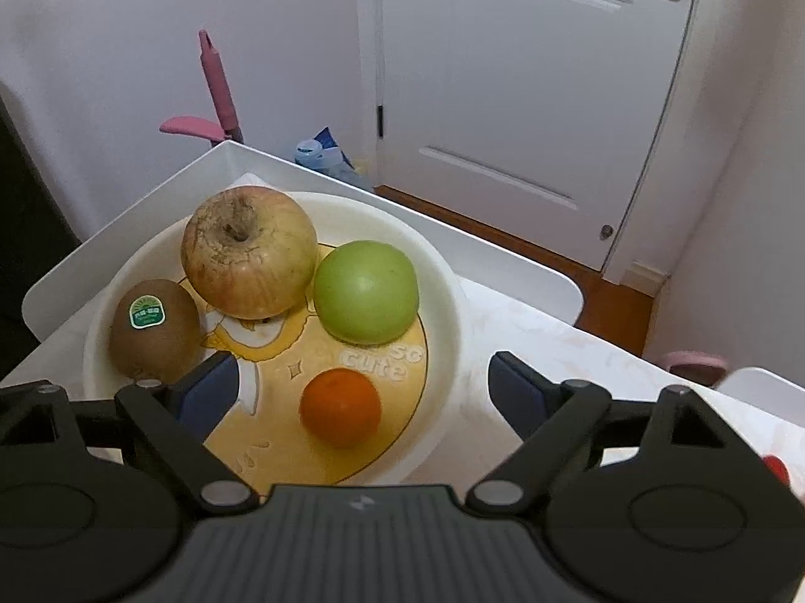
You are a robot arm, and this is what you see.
Question: When passing the kiwi over to the small tangerine @ (340, 406), does the object travel rightward in the photo?
Answer: yes

Question: To swap the kiwi and the small tangerine @ (340, 406), which way should someone at the camera slide the kiwi, left or right?
Answer: right

Question: At the same range, which of the blotchy apple @ (249, 252) or the small tangerine @ (340, 406) would return more points to a depth camera?
Answer: the blotchy apple

